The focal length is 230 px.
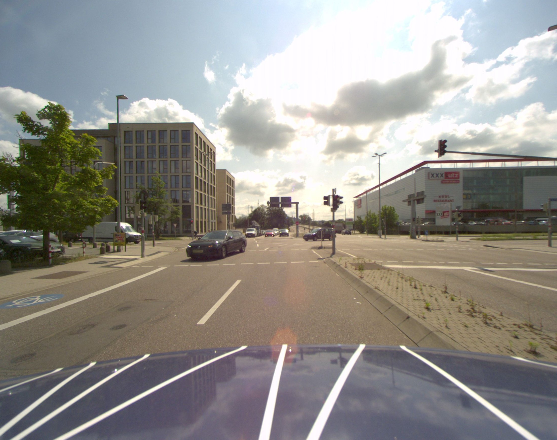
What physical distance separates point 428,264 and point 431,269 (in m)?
1.20

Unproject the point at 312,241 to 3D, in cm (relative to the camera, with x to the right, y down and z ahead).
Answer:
(378, 242, 2490)

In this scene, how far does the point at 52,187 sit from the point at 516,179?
61288mm

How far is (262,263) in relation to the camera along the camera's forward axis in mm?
10619

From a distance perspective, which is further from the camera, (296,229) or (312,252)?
(296,229)

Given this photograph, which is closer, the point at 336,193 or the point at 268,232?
the point at 336,193

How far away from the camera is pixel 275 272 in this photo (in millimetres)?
8395

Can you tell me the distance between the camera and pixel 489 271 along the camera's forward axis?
8.30 meters

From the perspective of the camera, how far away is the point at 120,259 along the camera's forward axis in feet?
41.4

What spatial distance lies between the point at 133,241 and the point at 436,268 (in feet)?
95.5

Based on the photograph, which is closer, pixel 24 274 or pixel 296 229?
pixel 24 274

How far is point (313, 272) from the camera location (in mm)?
8016

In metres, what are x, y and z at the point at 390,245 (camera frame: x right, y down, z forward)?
(9.40, 2.18, 18.83)

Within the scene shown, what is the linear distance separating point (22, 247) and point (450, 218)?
5461 centimetres

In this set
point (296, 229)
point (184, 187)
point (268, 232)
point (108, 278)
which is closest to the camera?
point (108, 278)

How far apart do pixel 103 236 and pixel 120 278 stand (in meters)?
23.8

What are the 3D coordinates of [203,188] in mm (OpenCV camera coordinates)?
(-19062, -7962, 60065)

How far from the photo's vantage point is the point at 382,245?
65.1 ft

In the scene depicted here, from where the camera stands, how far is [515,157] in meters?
12.3

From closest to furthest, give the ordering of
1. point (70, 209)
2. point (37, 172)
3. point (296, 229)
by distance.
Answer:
1. point (37, 172)
2. point (70, 209)
3. point (296, 229)

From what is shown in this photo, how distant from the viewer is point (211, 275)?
825 cm

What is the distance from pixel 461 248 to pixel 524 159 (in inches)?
271

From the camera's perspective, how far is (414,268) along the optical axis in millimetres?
8696
